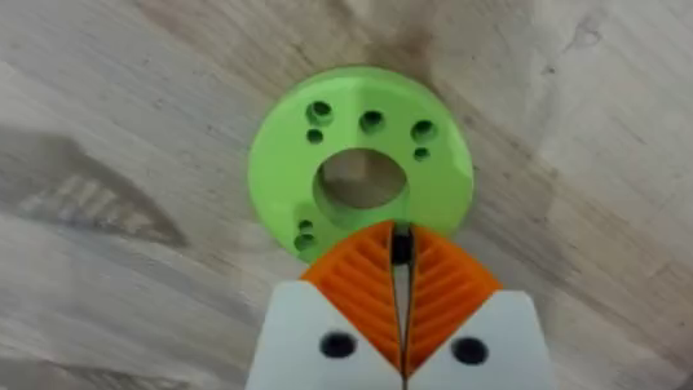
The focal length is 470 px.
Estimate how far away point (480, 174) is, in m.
0.212
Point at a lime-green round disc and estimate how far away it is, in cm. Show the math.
Position in the image: (356, 107)
Endpoints: (249, 179), (462, 138)
Apparent span = √((462 − 249)² + (179 − 138)²) = 217 px
Actual span ≈ 8.5 cm
Depth = focal length × actual span ÷ apparent span = 470 × 8.5 ÷ 217 = 18.4 cm
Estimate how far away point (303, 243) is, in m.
0.200
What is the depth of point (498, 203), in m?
0.220
